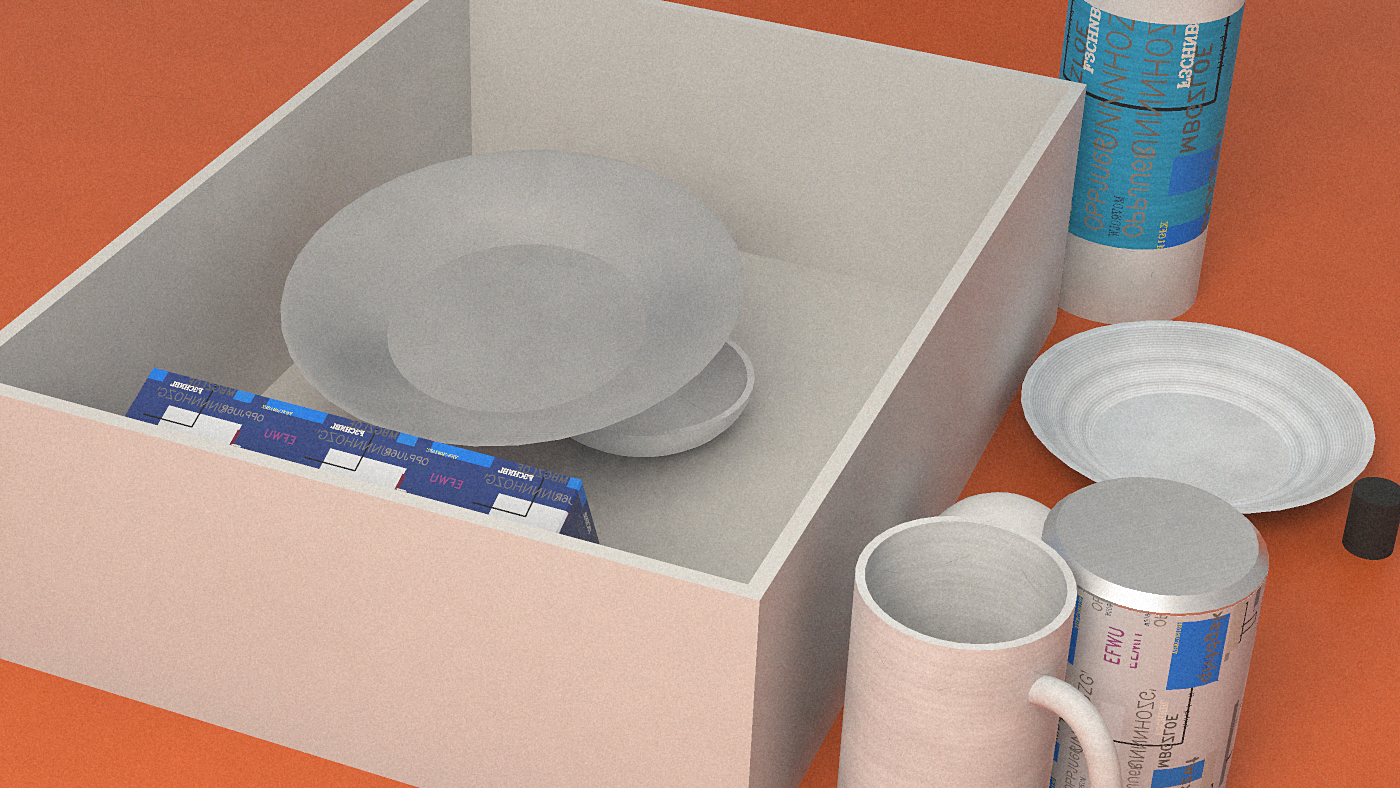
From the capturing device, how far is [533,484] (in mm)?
857

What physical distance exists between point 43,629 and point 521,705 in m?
0.193

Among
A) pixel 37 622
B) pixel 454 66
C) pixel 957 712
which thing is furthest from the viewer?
pixel 454 66

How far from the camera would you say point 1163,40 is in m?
1.069

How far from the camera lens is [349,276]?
101.0 cm

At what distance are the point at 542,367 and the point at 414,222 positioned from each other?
10.0 cm

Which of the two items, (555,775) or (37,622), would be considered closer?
(555,775)

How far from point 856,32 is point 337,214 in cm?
46.5

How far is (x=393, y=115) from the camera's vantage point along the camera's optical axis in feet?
3.691

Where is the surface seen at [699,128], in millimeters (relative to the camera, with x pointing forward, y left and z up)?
(1160, 0, 123)

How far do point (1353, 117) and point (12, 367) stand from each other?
757 mm

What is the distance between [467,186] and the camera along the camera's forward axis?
1.046 metres

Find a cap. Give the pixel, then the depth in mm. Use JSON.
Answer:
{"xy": [1372, 518], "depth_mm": 989}

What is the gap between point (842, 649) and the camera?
2.920ft

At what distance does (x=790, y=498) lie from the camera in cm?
101.6

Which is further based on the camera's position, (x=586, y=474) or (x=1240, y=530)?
(x=586, y=474)

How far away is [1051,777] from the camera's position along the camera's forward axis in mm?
846

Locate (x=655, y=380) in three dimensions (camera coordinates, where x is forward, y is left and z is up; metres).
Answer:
(0.953, 0.017, 0.005)
